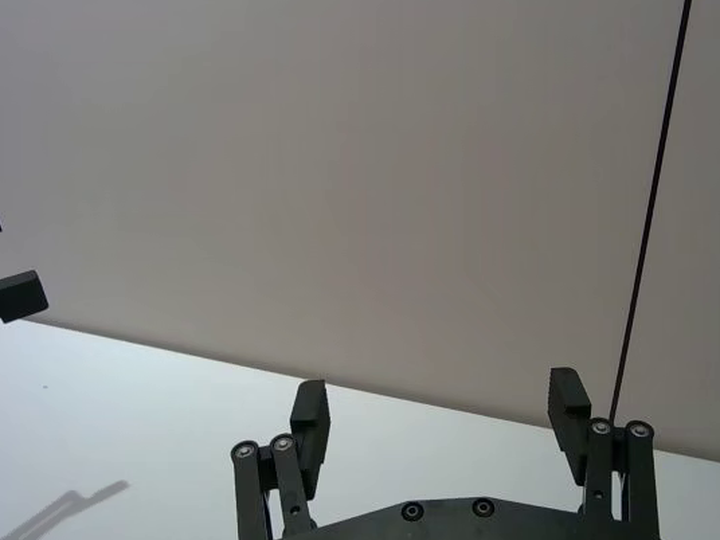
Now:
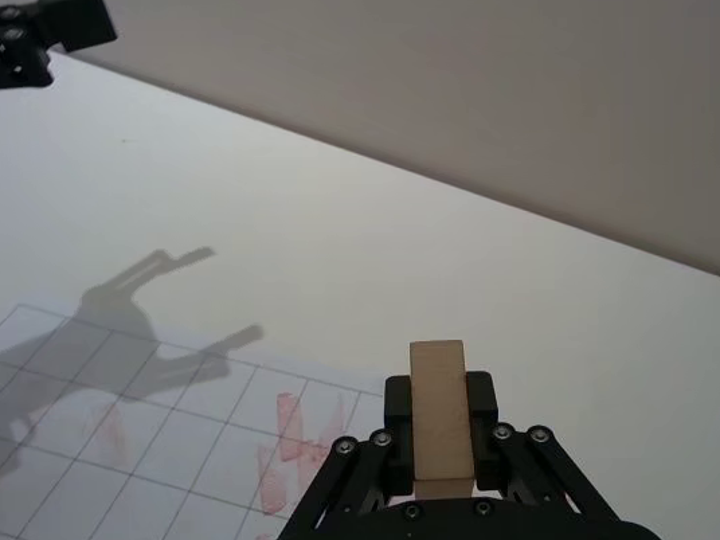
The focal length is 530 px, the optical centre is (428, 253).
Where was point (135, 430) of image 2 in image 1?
out of view
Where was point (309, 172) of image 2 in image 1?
[226, 394]
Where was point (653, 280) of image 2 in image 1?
[545, 450]
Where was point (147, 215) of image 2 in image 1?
[61, 457]
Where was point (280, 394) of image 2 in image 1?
out of view
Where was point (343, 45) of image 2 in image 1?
[254, 280]
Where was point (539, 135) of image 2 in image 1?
[428, 335]
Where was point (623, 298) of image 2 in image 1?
[521, 472]
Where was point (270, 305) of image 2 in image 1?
[183, 530]
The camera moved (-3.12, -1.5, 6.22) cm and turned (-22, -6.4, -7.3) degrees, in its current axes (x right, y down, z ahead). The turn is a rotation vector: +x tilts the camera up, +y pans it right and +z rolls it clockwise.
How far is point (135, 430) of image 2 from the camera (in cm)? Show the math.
Match in image 1: out of view, so can't triangulate
Depth ≈ 29.5 cm
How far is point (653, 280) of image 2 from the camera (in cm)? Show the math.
Match in image 1: (545, 450)
Lens distortion: small
With the camera's turn undone = (545, 450) rotated by (22, 6.4, 7.3) degrees = (586, 257)
Parallax in x = 586 − 653 = -67 px
Pixels from centre = 586 − 428 = 158 px
Depth = (focal length × move right − pixels from centre × move ahead) / parallax = (530 × (-3.12) − 158 × 6.22) / (-67) = (-1653.6 − 982.76) / (-67) = -2636.36 / (-67) = 39.3 cm
